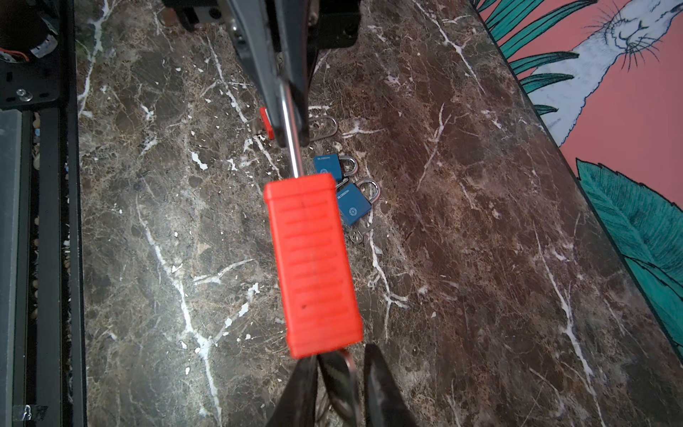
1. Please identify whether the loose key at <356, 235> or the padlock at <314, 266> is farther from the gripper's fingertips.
the loose key
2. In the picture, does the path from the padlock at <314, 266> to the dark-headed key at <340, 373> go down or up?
down
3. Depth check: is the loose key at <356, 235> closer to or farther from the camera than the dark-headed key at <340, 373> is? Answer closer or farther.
farther
